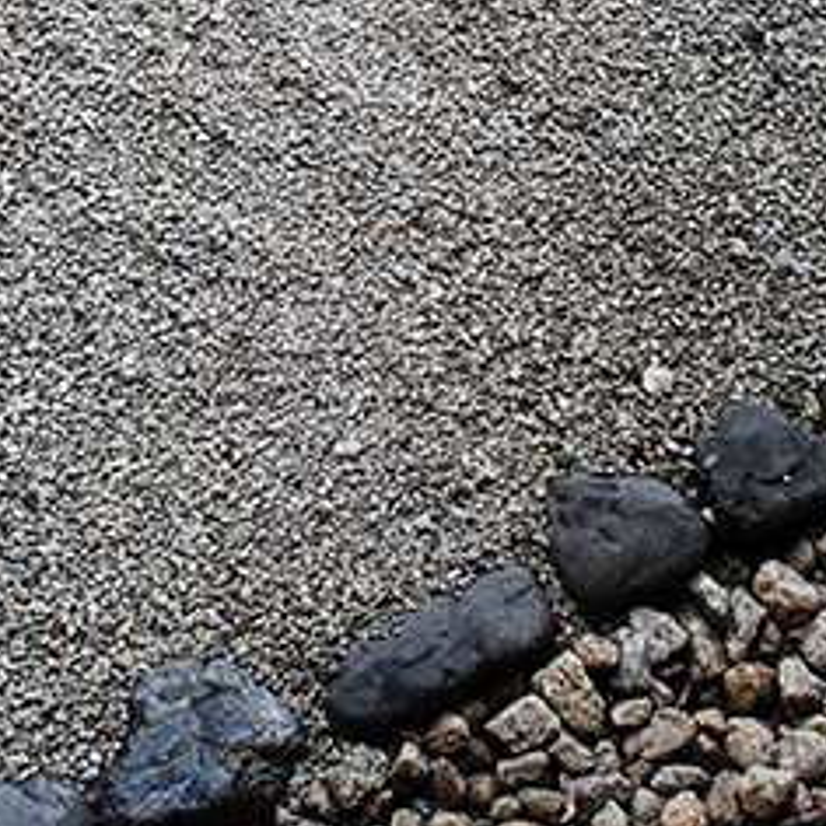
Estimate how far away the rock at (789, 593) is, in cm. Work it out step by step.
Opposite edges: (759, 568), (815, 614)
Physical size ~ 6.9 cm
Size in pixels = sqrt((815 - 759)**2 + (614 - 568)**2) = 72 px
Focal length ~ 2400 px
Distance from the camera = focal length * physical size / size in pixels = 2400 * 6.9 / 72 = 230.0 cm
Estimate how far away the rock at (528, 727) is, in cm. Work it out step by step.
Opposite edges: (495, 741), (546, 701)
Physical size ~ 5.5 cm
Size in pixels = sqrt((546 - 495)**2 + (741 - 701)**2) = 65 px
Distance from the camera = focal length * physical size / size in pixels = 2400 * 5.5 / 65 = 203.1 cm
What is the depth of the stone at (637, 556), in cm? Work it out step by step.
Opposite edges: (548, 543), (709, 543)
Physical size ~ 14.3 cm
Size in pixels = 709 - 548 = 161 px
Distance from the camera = focal length * physical size / size in pixels = 2400 * 14.3 / 161 = 213.2 cm
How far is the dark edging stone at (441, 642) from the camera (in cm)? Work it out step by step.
Opposite edges: (328, 717), (548, 598)
Physical size ~ 23.4 cm
Size in pixels = sqrt((548 - 328)**2 + (717 - 598)**2) = 250 px
Distance from the camera = focal length * physical size / size in pixels = 2400 * 23.4 / 250 = 224.6 cm
